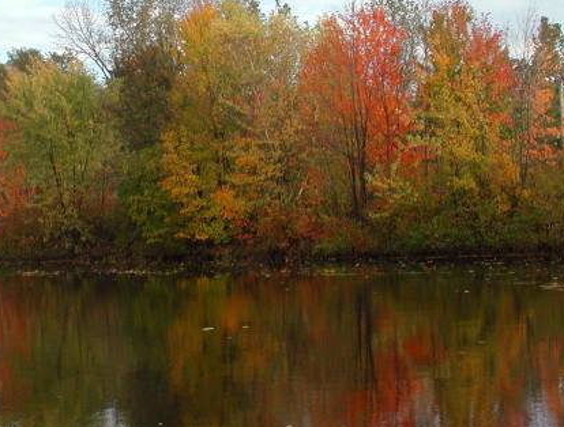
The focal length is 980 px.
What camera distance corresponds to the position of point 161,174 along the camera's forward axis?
4435 centimetres

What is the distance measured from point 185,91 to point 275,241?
8.19m

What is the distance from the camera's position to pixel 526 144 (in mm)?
38846

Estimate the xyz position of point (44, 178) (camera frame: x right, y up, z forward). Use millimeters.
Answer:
(-11960, 1745, 48733)

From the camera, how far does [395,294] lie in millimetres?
26148

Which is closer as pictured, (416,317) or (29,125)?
(416,317)

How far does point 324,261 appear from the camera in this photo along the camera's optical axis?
40.5 metres

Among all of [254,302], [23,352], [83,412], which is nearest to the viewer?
[83,412]

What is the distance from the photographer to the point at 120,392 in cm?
1421

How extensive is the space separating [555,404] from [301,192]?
98.7 ft

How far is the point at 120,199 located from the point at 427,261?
53.5ft

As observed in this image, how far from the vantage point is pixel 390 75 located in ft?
135

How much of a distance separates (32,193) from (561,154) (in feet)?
88.9

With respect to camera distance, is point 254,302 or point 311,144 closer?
point 254,302

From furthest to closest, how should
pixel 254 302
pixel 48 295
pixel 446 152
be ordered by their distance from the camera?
pixel 446 152
pixel 48 295
pixel 254 302

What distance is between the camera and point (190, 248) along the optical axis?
45.3 meters

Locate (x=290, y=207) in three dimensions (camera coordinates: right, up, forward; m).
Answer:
(0.37, 0.27, 41.65)

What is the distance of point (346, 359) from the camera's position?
52.3 feet

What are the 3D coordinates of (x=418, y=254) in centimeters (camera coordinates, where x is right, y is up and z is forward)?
(545, -165, 3915)

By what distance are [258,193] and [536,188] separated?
11.7m

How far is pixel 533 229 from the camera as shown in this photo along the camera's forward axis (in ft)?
122

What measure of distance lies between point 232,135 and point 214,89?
86.9 inches

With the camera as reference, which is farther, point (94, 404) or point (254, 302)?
point (254, 302)
